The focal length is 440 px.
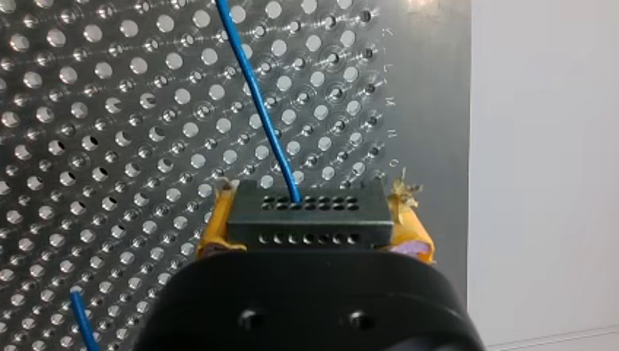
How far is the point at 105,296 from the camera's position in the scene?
11.96 inches

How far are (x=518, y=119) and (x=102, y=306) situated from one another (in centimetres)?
35.7

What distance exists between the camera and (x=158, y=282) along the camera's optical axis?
320 mm

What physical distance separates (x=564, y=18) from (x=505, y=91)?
0.066 m

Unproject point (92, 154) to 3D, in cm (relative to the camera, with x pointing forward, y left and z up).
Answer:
(27.7, 13.7, 2.1)

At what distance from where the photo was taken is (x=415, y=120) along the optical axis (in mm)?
304

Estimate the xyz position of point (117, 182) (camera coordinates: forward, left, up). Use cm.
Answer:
(28.9, 12.7, 0.4)

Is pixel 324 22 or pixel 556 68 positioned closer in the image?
pixel 324 22

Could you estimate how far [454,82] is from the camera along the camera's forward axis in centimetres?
29.6

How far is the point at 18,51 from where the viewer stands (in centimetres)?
24.9

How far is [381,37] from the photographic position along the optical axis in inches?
11.07

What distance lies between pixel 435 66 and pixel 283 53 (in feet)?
0.329

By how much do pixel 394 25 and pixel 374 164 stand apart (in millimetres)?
93

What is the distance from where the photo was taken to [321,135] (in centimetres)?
30.3

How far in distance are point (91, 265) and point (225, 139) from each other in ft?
0.403

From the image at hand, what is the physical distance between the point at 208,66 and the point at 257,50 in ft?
0.109

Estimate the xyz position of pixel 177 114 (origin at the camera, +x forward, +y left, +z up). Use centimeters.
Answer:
(29.1, 8.9, 4.8)

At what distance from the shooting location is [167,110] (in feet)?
0.951

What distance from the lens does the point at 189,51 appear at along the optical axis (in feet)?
0.908

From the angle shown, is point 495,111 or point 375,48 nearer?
point 375,48
